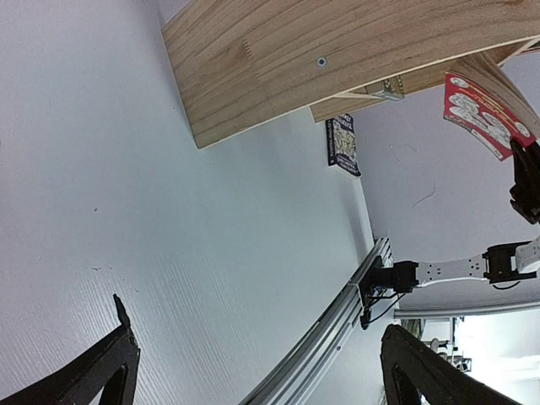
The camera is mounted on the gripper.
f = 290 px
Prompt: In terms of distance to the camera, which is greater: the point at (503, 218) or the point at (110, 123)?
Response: the point at (503, 218)

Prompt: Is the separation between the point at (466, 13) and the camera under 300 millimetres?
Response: yes

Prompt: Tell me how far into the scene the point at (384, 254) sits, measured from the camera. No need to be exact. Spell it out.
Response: eight hundred sixty-six millimetres

